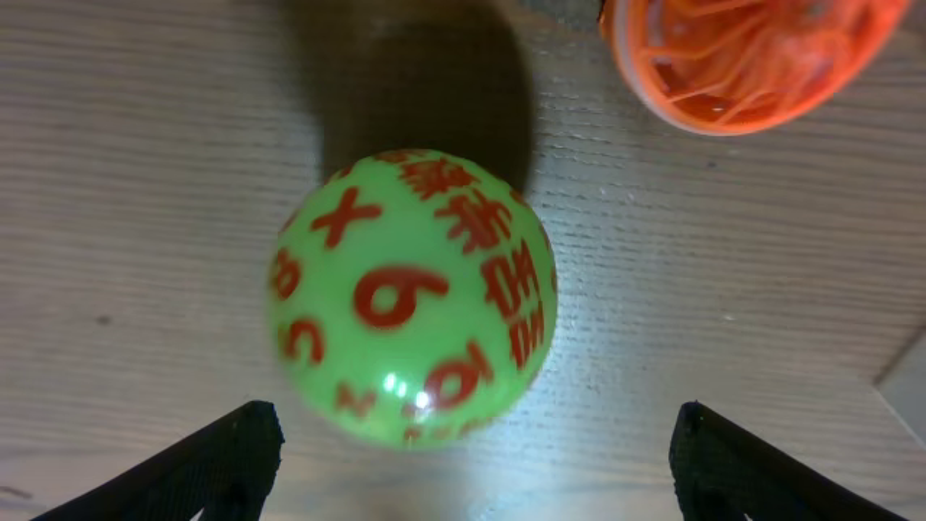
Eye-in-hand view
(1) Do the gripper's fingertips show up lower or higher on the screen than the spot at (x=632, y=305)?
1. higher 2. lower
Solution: 2
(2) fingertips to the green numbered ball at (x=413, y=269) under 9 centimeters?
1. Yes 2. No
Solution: 1
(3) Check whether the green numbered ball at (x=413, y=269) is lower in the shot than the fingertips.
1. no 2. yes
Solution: 1
